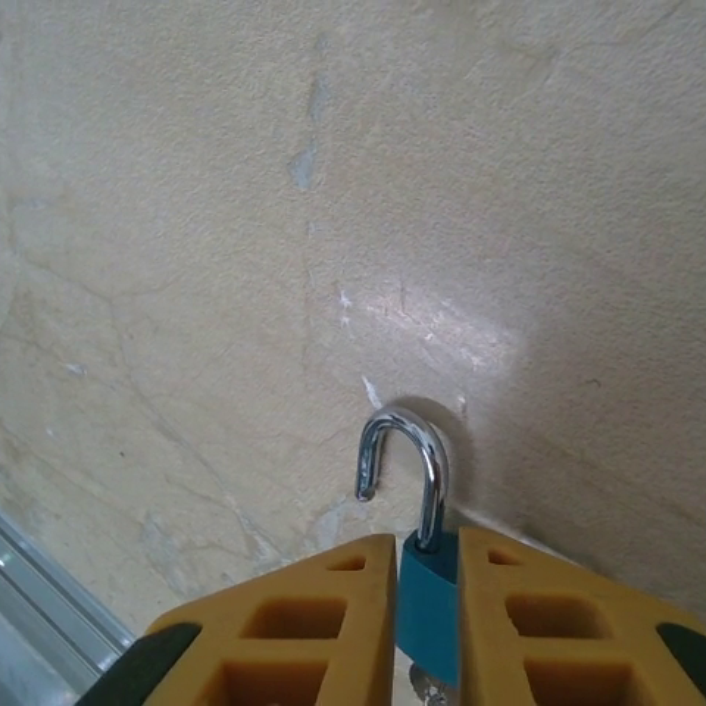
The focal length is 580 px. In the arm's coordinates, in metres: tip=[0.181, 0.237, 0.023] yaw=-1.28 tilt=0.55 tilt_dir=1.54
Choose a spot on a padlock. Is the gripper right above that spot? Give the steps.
Padlock: at (431, 589)
Spot straight below the gripper: (470, 513)
Gap right in the picture ~ -0.002 m
Gap up in the picture ~ -0.010 m
Picture right, in the arm's axes = (cos(yaw), sin(yaw)) = (cos(-1.28), sin(-1.28)) = (0.287, -0.958)
Picture up, in the arm's axes = (-sin(yaw), cos(yaw)) = (0.958, 0.287)
Move = gap right * picture right + gap up * picture up = -0.002 * (0.287, -0.958) + (-0.010) * (0.958, 0.287) = (-0.010, -0.001) m
New position = tip + move = (0.181, 0.237) + (-0.010, -0.001) = (0.171, 0.236) m
Distance to move = sqrt((-0.010)**2 + (-0.001)**2) = 0.010 m
Lined up (within 0.02 m)? 0.010 < 0.02, so yes
